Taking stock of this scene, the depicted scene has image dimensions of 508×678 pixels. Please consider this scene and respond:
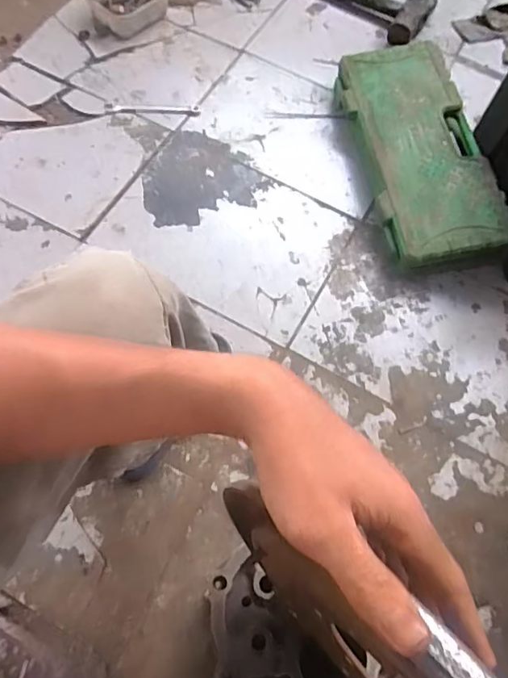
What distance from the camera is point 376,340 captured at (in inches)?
34.99

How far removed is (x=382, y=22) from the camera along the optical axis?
1.208 meters

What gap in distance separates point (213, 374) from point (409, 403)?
65.5 centimetres

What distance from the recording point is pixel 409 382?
2.818 feet

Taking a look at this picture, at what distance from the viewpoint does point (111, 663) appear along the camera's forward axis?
65.9 cm

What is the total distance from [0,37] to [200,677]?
50.12 inches

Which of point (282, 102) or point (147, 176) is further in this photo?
point (282, 102)

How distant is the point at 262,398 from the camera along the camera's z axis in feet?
0.787

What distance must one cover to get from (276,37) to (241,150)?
13.45 inches

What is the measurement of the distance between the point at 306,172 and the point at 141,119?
13.74 inches

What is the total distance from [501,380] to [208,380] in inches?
29.92

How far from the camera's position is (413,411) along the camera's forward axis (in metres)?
0.836

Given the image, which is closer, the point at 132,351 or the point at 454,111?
the point at 132,351

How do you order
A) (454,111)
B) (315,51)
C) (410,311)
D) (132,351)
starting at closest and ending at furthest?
(132,351)
(410,311)
(454,111)
(315,51)

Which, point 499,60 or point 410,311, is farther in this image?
point 499,60

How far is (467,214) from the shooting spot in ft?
2.982

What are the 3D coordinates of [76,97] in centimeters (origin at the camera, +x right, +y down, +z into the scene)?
(-36.2, -48.8, 107.7)

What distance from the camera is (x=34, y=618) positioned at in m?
0.673

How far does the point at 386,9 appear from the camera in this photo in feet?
3.945

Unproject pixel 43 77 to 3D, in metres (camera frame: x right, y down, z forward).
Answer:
(-0.432, -0.535, 1.089)

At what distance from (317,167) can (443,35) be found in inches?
18.93

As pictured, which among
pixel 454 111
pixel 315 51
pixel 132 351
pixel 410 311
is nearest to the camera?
pixel 132 351

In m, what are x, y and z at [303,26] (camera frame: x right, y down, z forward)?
(0.109, -0.696, 1.208)
